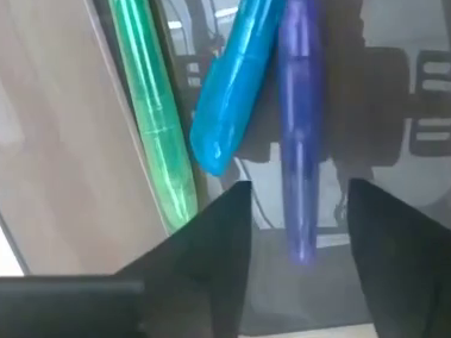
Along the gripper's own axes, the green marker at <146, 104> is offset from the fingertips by 5 centimeters to the left, 2 centimeters up and 1 centimeter forward.
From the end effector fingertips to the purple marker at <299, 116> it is 2 centimeters.
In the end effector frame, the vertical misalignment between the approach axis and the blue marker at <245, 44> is 4 centimeters up.
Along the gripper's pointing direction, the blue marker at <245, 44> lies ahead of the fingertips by 1 centimeter.
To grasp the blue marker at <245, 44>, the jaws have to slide left.
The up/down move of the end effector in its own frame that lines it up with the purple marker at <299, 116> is 2 centimeters up.
